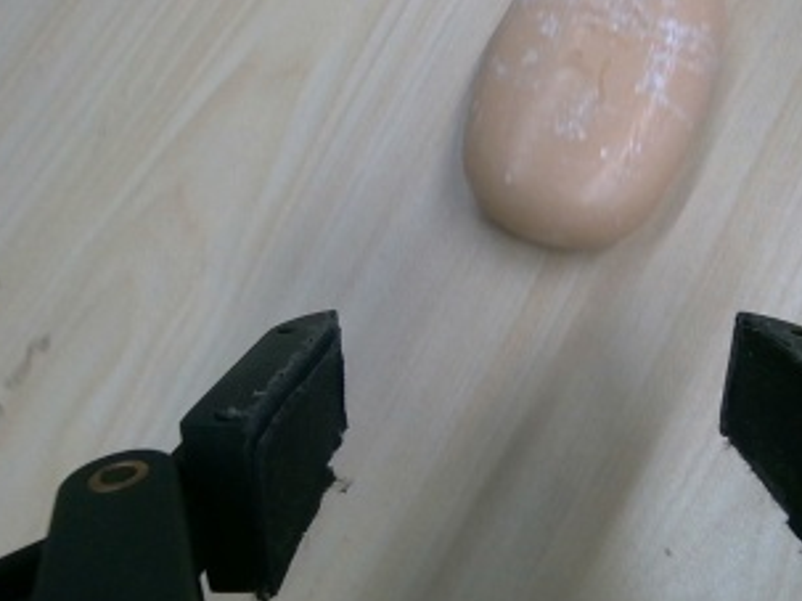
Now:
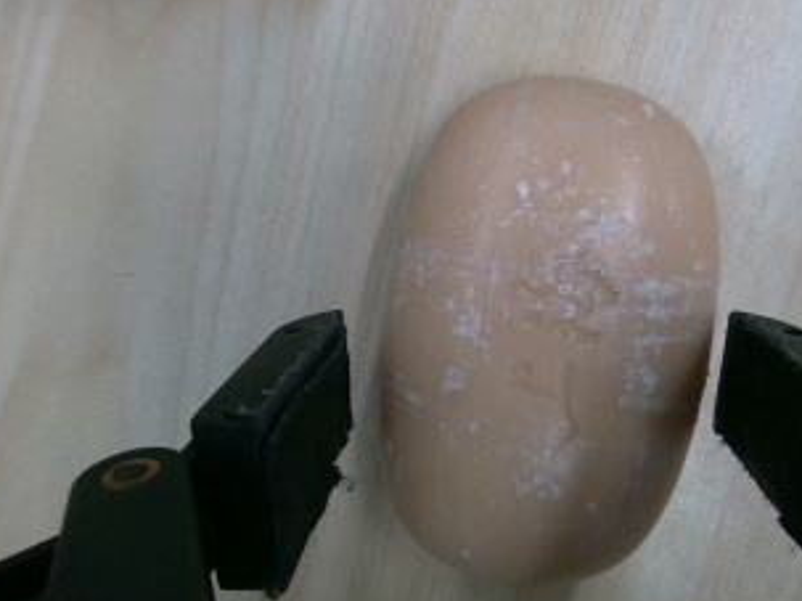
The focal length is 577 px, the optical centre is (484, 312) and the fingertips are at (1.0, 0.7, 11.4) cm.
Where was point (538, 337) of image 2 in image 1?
[588, 39]
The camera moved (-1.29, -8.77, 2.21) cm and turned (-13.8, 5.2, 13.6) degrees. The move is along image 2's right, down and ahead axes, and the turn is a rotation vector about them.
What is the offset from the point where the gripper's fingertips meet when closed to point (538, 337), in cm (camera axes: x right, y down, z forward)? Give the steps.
Same point in image 1: (588, 39)
Lens distortion: small
Corrected for the turn = (588, 39) rotated by (13.8, -5.2, -13.6) degrees = (452, -167)
Shift in y = -167 - 337 = -504 px
Pixels from centre = -167 - 312 = -479 px
Depth = (focal length * move down - pixels from centre * move ahead) / shift = (577 * (-8.77) - (-479) * 2.21) / (-504) = (-5060.29 - (-1058.59)) / (-504) = -4001.7 / (-504) = 7.9 cm
Right of the camera = (x - centre x) * depth / focal length = (538 - 484) * 7.9 / 577 = 0.7 cm
Down from the camera = (y - centre y) * depth / focal length = (337 - 312) * 7.9 / 577 = 0.3 cm
From the fingertips = (right, down, depth) - fingertips = (0.7, 0.3, 7.9) - (1.0, 0.7, 11.4) = (-0.3, -0.4, -3.5) cm
Would closing now pinch that exact spot? maybe
